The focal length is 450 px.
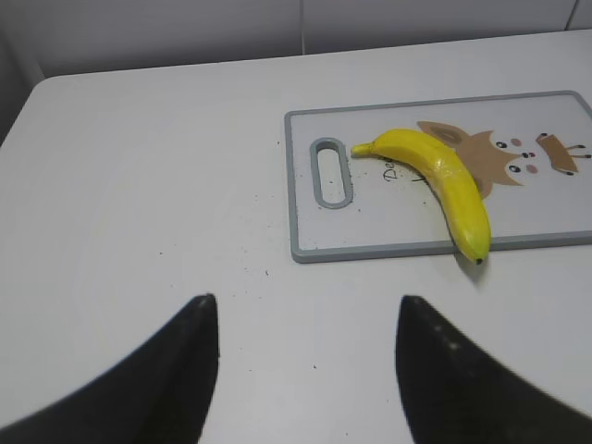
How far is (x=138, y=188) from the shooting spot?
1.666 ft

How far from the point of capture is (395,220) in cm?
44.9

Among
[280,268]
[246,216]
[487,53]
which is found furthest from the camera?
[487,53]

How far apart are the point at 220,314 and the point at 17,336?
0.573ft

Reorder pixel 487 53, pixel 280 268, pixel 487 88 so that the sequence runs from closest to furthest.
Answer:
pixel 280 268, pixel 487 88, pixel 487 53

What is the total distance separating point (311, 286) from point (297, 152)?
0.591 feet

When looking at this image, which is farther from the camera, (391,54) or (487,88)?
(391,54)

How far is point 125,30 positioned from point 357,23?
13.39 inches

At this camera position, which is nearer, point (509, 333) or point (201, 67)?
point (509, 333)

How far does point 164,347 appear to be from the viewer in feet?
0.29

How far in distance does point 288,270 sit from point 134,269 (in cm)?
14.6

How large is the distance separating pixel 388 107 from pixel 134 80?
0.36m

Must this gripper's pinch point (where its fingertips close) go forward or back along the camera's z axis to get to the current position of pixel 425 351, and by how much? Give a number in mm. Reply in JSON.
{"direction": "back", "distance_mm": 23}

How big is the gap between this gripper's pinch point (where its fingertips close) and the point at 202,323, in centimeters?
3.2

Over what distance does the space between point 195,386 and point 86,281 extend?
1.230 ft

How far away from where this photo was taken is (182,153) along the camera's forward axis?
544 mm

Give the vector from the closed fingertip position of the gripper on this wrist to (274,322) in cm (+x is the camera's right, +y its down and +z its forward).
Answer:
(-2.4, 6.5, 26.7)

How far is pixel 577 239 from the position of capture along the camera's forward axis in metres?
0.42

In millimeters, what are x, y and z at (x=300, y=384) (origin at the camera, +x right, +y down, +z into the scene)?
(1, 135, 351)

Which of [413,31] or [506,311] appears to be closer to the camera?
[506,311]

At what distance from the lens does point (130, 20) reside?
658mm

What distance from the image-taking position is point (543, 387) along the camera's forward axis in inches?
13.38

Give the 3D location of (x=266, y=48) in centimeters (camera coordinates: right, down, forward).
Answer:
(-5.0, -24.6, 70.1)

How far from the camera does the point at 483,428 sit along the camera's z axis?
7.0cm

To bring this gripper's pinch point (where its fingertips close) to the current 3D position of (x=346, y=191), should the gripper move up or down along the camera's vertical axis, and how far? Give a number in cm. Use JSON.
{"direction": "up", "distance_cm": 5.1}

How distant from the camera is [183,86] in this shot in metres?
0.64

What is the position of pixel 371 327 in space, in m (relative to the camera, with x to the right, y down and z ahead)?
(0.060, 0.099, 0.379)
